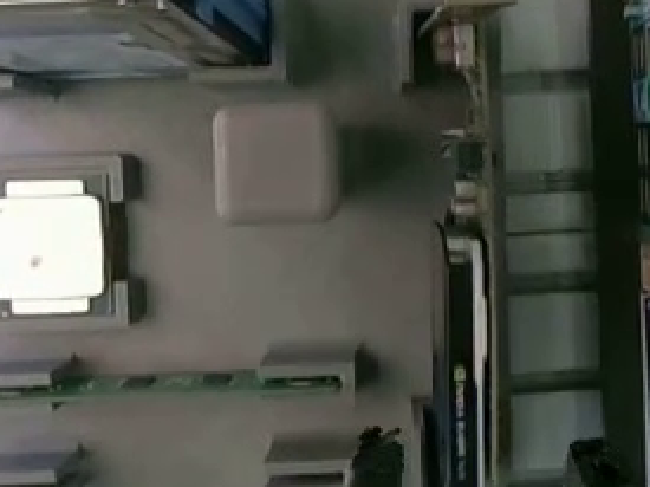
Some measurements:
What is the true 3D distance from the spot at column 639, row 391 to the spot at column 372, row 121?
1: 8.5 cm
2: 14.6 cm
3: 25.1 cm
2
What is the distance between the camera and the spot at column 372, row 121?
1: 76.2 cm
2: 36.0 cm
2
How far from the spot at column 50, row 403 is the spot at column 109, row 459?
1: 6.1 cm
2: 4.0 cm
2
Between the spot at column 299, row 93 and the spot at column 582, row 388, how far is it?
1: 16.2 cm
2: 69.1 cm
3: 26.2 cm
4: 42.6 cm
1
What distance is the spot at column 639, row 391 from the camera at?
1: 22.9 cm
2: 10.0 cm
3: 15.1 cm
4: 34.6 cm
4
